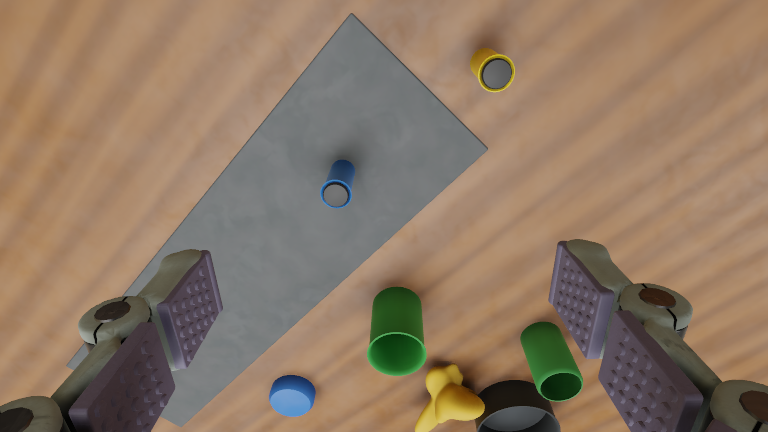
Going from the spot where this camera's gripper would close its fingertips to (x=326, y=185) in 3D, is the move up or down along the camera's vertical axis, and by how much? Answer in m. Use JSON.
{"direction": "up", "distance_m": 0.049}

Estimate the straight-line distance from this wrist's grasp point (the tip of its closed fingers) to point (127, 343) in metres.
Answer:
0.072

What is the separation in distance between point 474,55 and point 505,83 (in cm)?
6.3

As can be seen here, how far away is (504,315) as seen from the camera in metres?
0.586

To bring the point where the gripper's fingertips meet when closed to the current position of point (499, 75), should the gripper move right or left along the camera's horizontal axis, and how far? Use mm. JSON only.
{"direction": "right", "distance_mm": 100}

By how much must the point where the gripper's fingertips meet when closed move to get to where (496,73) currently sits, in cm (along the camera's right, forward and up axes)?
(9.8, 23.7, 14.2)

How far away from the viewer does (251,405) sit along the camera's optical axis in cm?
68.6

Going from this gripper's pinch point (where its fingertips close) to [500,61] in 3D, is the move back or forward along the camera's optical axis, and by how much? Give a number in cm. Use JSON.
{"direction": "forward", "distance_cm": 23.3}

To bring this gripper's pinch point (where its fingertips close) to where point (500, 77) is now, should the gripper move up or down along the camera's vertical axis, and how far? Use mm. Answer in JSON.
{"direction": "up", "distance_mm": 139}

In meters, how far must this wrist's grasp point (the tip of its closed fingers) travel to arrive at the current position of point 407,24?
0.349

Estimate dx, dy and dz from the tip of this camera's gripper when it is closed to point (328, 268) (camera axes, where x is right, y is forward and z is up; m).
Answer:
(-0.071, 0.416, -0.049)

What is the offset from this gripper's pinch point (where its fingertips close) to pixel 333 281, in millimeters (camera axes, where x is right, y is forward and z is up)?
(-66, 425, -67)

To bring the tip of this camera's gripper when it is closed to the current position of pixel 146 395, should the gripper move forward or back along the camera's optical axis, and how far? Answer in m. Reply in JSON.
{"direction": "back", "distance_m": 0.040}

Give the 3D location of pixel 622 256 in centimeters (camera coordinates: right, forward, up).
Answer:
(29.5, 53.7, -5.0)

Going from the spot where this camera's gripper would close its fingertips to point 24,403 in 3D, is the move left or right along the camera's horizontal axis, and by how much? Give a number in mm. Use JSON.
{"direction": "left", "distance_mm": 67}

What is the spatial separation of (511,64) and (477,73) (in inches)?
1.27

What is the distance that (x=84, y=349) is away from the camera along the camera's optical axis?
2.083 ft

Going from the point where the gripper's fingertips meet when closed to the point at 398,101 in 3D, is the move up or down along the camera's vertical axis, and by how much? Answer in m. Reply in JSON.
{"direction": "up", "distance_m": 0.138}

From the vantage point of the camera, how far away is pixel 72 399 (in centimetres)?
8.7

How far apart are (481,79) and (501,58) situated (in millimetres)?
23
